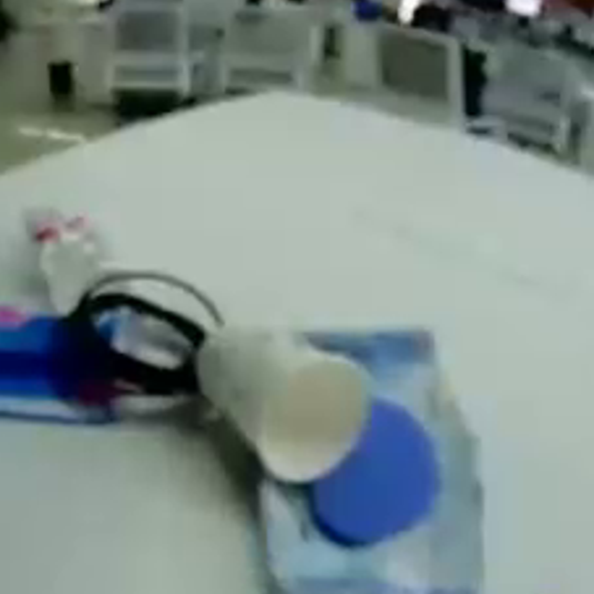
In reality, the paper cup is 5.5 cm wide.
Physically, the paper cup is about 9.1 cm in length.
In this image, the depth of the paper cup is roughly 25.5 cm.
